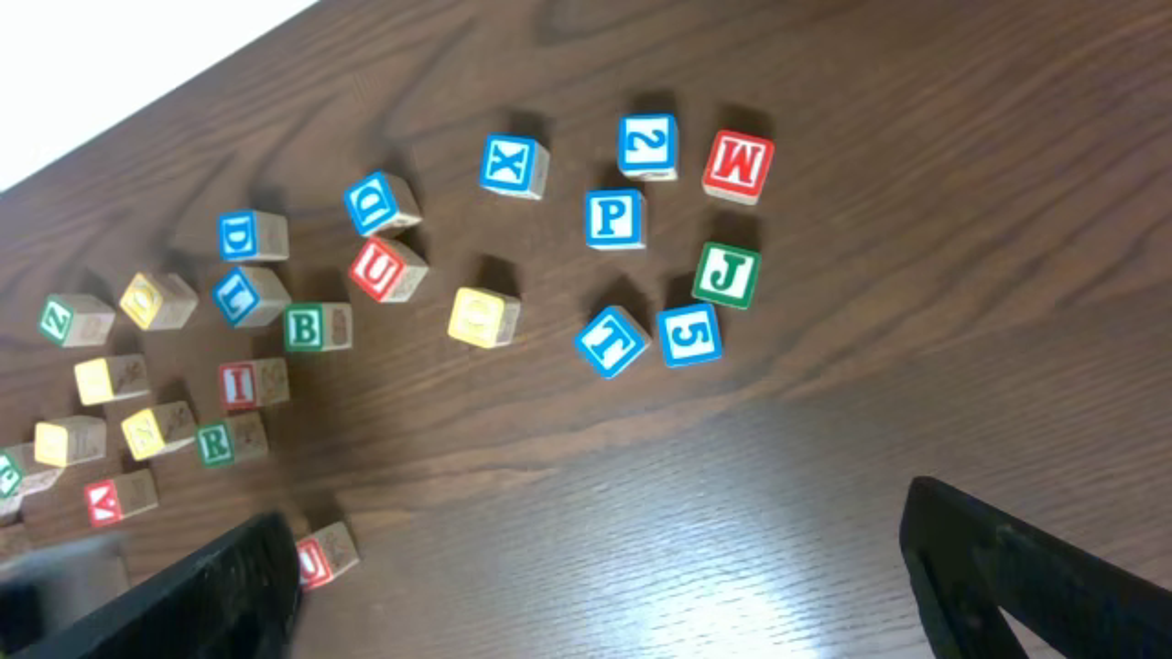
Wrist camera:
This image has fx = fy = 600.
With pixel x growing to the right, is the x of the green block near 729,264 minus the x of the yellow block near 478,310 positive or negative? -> Positive
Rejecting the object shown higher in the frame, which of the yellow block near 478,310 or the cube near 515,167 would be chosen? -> The yellow block
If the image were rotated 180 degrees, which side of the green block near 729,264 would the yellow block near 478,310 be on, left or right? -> Right
